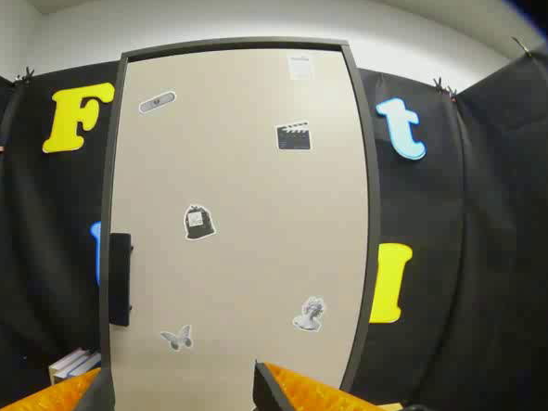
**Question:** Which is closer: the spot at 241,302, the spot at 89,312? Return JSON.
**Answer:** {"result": "spot at 241,302"}

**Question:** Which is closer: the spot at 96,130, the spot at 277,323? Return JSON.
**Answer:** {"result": "spot at 277,323"}

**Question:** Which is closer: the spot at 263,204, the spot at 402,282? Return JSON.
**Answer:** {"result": "spot at 263,204"}

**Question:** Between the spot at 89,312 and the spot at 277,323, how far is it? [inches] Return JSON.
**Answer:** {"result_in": 28.9}

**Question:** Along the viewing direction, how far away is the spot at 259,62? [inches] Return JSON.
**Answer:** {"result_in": 15.8}

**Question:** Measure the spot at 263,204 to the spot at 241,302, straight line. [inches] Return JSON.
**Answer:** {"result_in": 5.6}

